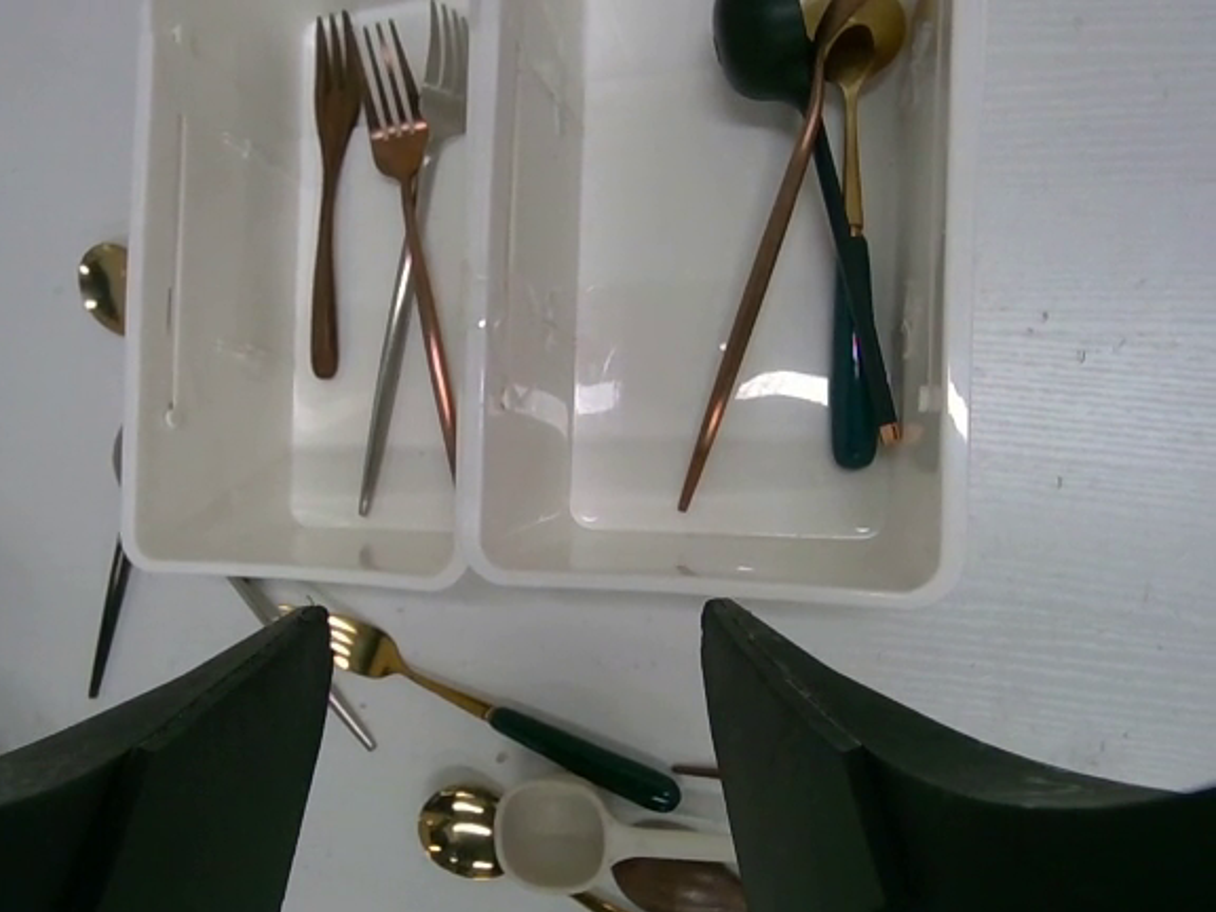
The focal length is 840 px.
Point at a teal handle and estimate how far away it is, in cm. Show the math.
Pixel: (613, 771)
Edge pixels: (486, 718), (680, 801)
Size in pixels = sqrt((680 - 486)^2 + (801 - 718)^2) = 211 px
Real size: about 8.6 cm
Depth = focal length * real size / size in pixels = 840 * 8.6 / 211 = 34.2 cm
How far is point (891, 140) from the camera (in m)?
0.30
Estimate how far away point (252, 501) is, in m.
0.36
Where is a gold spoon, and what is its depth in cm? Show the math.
Pixel: (102, 273)
Edge pixels: (102, 243), (102, 324)
Size in pixels = 324 - 243 = 81 px
Real size: about 3.9 cm
Depth = focal length * real size / size in pixels = 840 * 3.9 / 81 = 40.4 cm
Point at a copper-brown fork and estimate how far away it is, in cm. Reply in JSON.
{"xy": [397, 125], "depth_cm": 35.9}
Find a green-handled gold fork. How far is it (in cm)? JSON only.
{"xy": [364, 649], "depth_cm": 37.7}
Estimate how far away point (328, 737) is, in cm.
38.8
